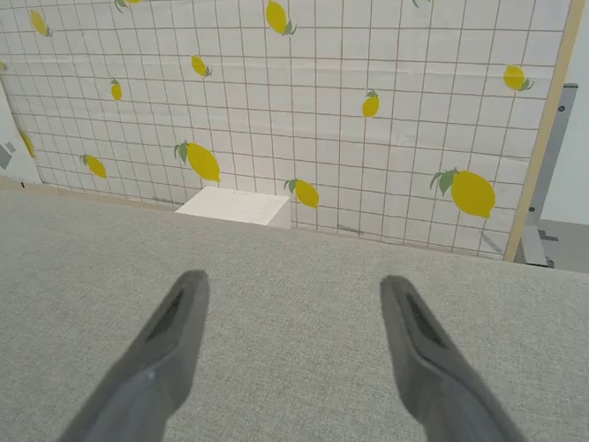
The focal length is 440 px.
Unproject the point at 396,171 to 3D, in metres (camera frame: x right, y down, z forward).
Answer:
(0.200, -0.095, 0.864)

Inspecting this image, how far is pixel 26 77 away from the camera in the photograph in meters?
1.084

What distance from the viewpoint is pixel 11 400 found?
9.57 inches

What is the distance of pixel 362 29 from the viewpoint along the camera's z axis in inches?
30.19

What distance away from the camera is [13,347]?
281 millimetres

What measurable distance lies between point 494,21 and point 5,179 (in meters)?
1.364

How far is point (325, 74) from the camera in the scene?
2.707 ft

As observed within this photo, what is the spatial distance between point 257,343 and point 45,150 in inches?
45.81

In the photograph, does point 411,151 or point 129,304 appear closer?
point 129,304

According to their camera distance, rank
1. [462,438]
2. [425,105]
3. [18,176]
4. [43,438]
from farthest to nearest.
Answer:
[18,176], [425,105], [43,438], [462,438]

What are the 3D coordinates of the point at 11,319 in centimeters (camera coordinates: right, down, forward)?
(-20.8, 7.2, 30.5)

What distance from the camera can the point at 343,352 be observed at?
0.272 metres

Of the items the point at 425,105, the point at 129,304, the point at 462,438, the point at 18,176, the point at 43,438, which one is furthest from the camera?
the point at 18,176

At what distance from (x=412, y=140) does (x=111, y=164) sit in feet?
2.493

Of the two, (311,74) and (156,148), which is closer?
(311,74)

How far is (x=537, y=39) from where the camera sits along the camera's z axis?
68.5 centimetres

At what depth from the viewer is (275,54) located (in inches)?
33.08

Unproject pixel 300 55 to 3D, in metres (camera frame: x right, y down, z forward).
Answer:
(0.011, -0.307, 0.825)

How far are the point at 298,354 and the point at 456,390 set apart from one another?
0.679ft

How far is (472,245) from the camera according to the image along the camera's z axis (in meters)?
0.873

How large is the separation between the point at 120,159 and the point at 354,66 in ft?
2.118

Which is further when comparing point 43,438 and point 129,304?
point 129,304

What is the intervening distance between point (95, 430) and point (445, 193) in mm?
854
